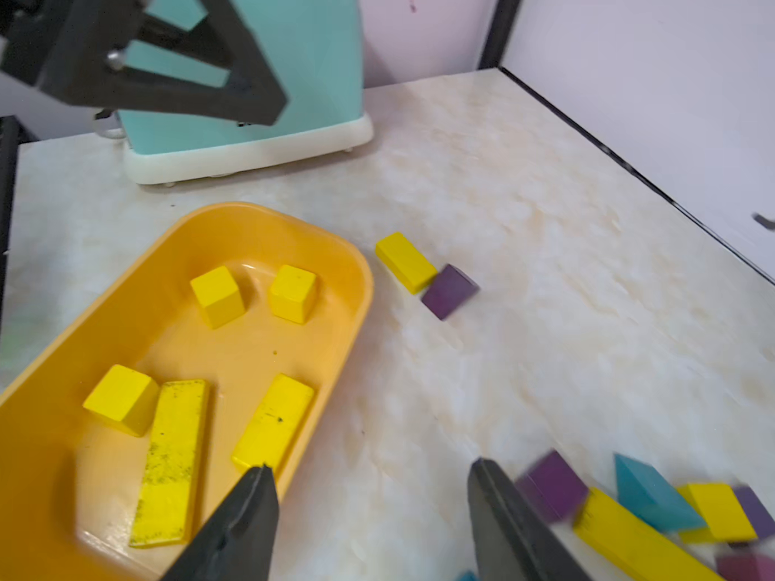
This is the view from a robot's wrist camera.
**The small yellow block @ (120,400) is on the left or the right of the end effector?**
left

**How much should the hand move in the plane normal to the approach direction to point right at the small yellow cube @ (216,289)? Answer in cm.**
12.4 to the left / 5.4 down

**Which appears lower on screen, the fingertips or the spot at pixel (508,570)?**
the spot at pixel (508,570)

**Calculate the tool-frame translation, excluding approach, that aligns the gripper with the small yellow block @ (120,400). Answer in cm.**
16.1 to the left / 8.6 down

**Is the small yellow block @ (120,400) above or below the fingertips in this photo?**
above

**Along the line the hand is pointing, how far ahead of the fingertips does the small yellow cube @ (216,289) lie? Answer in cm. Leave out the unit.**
19.4

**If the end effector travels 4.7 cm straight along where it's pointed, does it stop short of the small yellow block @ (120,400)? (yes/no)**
yes

